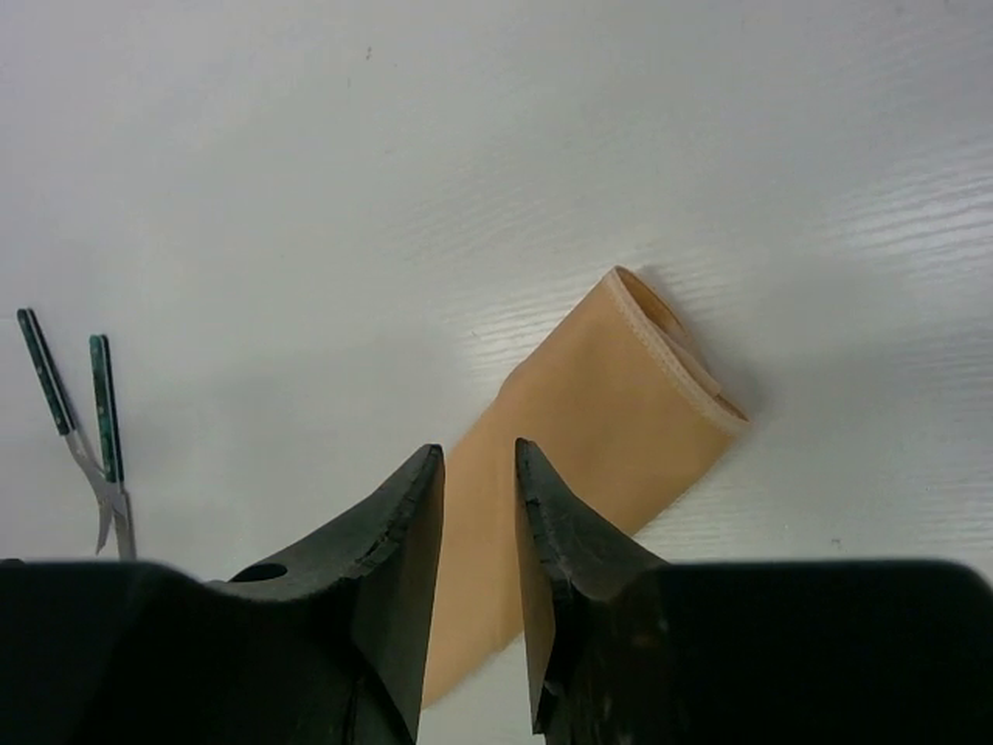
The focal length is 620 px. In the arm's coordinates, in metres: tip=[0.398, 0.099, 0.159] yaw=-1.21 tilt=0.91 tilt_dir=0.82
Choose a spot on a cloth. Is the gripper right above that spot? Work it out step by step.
Cloth: pixel (618, 399)
Where the gripper would land: (625, 402)
Offset right in the picture ≈ -0.004 m
Offset up in the picture ≈ 0.001 m
Picture right, in the arm's axes = (cos(yaw), sin(yaw)) = (cos(-1.21), sin(-1.21)) = (0.353, -0.936)
Picture up, in the arm's axes = (-sin(yaw), cos(yaw)) = (0.936, 0.353)
Move = offset right · picture right + offset up · picture up = -0.004 · (0.353, -0.936) + 0.001 · (0.936, 0.353) = (0.000, 0.004) m
Target = tip + move = (0.398, 0.099) + (0.000, 0.004) = (0.398, 0.103) m
Length of the move = √(0.000² + 0.004²) = 0.004 m
Lined up (within 0.02 m)? 0.004 < 0.02, so yes
